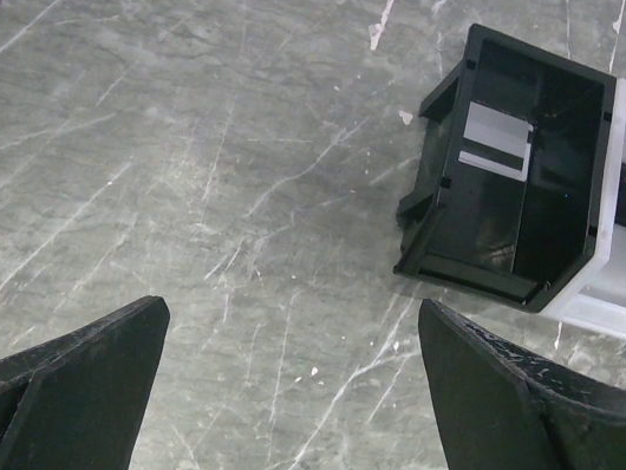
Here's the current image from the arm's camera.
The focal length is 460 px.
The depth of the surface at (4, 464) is 7 centimetres.
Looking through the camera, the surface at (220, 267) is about 34 centimetres away.
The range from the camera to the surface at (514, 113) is 41 centimetres.
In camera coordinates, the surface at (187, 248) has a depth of 34 centimetres.
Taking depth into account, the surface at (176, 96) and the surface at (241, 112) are 5 centimetres apart.
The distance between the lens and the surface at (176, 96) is 36 centimetres.
